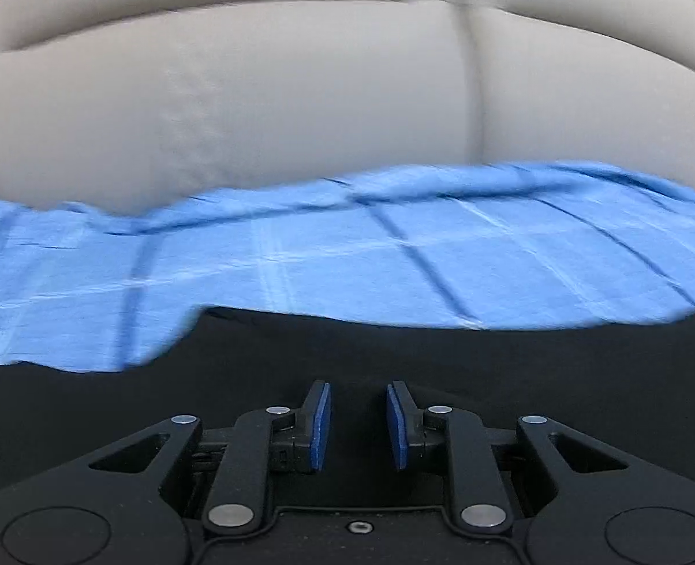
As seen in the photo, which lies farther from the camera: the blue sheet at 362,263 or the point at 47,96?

The point at 47,96.

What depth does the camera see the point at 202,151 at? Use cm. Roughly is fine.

Approximately 41 centimetres.

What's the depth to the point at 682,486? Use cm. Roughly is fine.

Approximately 5 centimetres.

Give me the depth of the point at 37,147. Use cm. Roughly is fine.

Approximately 38 centimetres.

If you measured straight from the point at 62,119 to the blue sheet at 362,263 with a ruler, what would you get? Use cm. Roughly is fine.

Approximately 37 centimetres.

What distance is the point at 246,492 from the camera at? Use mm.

Approximately 66 millimetres.

